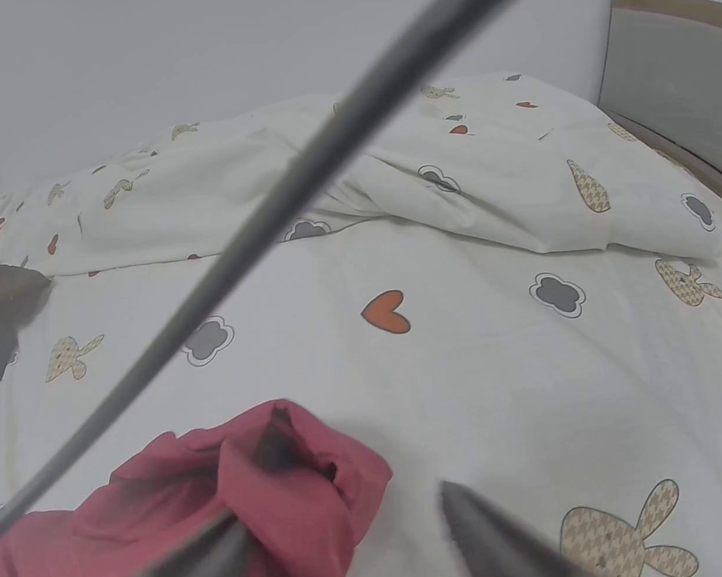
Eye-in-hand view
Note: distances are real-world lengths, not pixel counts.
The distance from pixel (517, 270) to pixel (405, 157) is 0.145 metres.
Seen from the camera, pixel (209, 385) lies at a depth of 0.193 metres.
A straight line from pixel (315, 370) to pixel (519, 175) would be 0.233 metres long.
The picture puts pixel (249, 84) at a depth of 0.651 metres.
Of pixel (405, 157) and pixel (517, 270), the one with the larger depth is pixel (405, 157).
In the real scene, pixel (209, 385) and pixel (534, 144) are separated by 0.355 metres, point to point.
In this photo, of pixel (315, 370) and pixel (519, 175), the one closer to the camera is pixel (315, 370).
